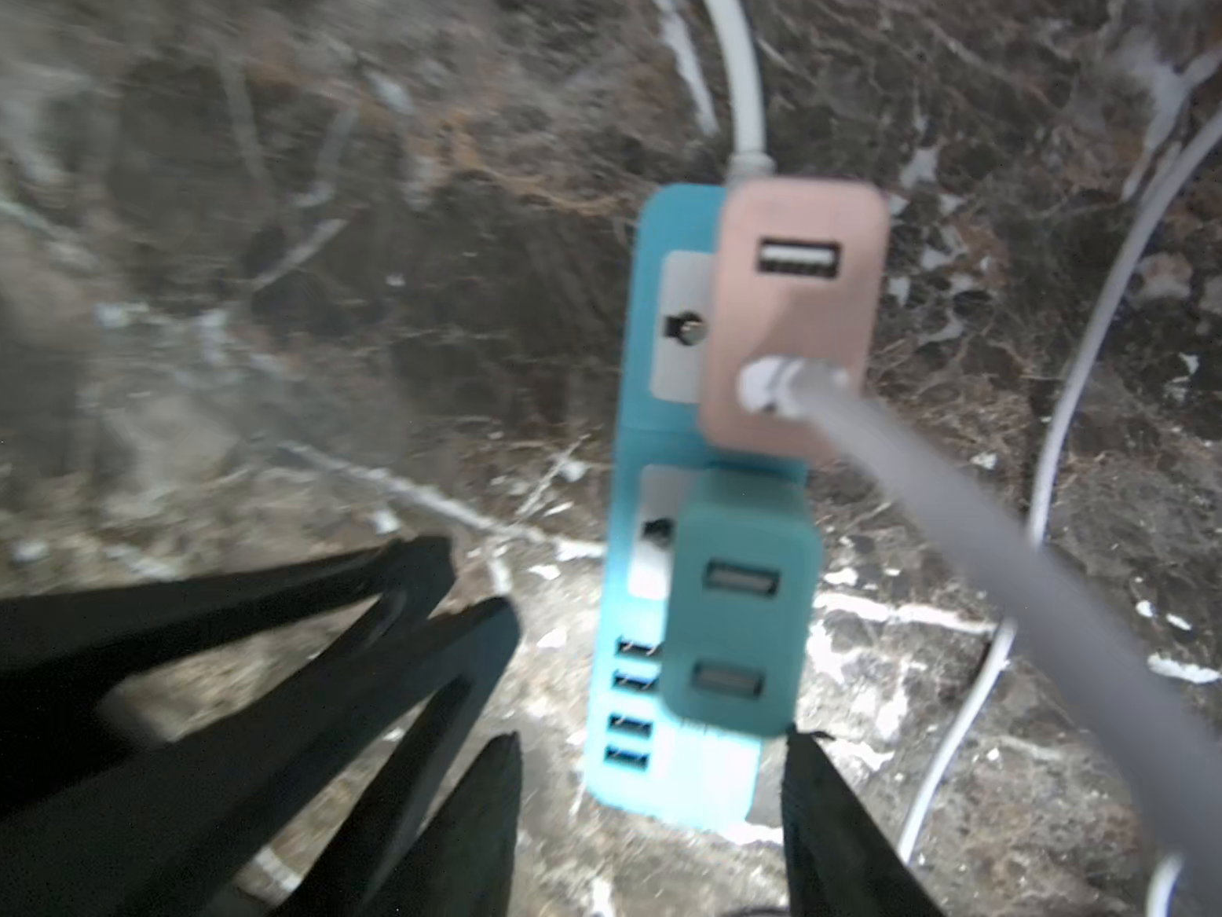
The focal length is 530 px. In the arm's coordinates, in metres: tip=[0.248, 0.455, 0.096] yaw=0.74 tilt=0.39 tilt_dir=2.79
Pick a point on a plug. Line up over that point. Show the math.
Plug: pixel (802, 243)
Where the gripper would land: (693, 596)
Gap right in the image ≈ 0.023 m
Gap up in the image ≈ 0.083 m
Image right, in the arm's axes = (cos(yaw), sin(yaw)) = (cos(0.74), sin(0.74)) = (0.738, 0.674)
Image up, in the arm's axes = (-sin(yaw), cos(yaw)) = (-0.674, 0.738)
Move = gap right * image right + gap up * image up = 0.023 * (0.738, 0.674) + 0.083 * (-0.674, 0.738) = (-0.039, 0.077) m
Target = tip + move = (0.248, 0.455) + (-0.039, 0.077) = (0.209, 0.532) m
Length of the move = sqrt((-0.039)^2 + 0.077^2) = 0.086 m
Lined up before moving (within 0.02 m)? 0.086 >= 0.02, so no
